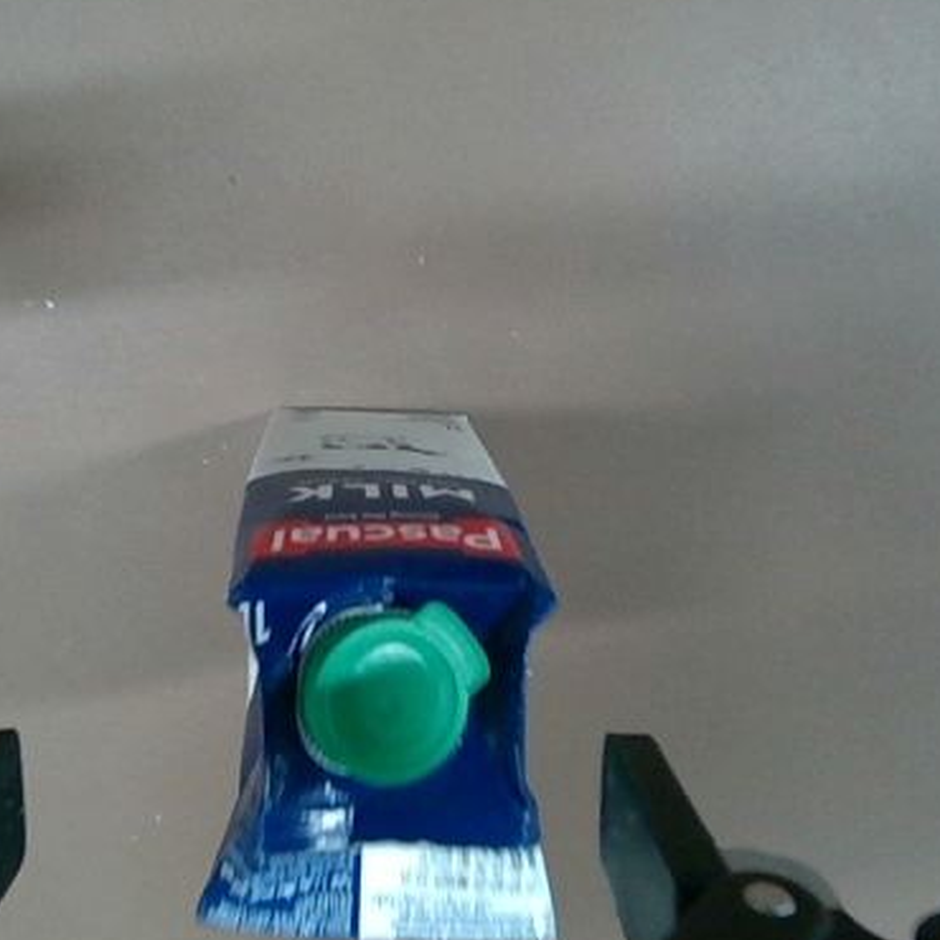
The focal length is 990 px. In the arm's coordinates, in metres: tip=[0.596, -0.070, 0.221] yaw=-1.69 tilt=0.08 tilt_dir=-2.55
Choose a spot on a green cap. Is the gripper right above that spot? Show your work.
Green cap: at (384, 677)
Going straight down, the gripper lands at: (312, 761)
Gap right in the picture ~ 0.013 m
Gap up in the picture ~ 0.016 m
Picture right, in the arm's axes = (cos(yaw), sin(yaw)) = (cos(-1.69), sin(-1.69)) = (-0.119, -0.993)
Picture up, in the arm's axes = (-sin(yaw), cos(yaw)) = (0.993, -0.119)
Move = gap right * picture right + gap up * picture up = 0.013 * (-0.119, -0.993) + 0.016 * (0.993, -0.119) = (0.014, -0.015) m
New position = tip + move = (0.596, -0.070) + (0.014, -0.015) = (0.610, -0.085) m
Distance to move = sqrt(0.014**2 + (-0.015)**2) = 0.021 m
Lined up (within 0.02 m)? 0.021 >= 0.02, so no
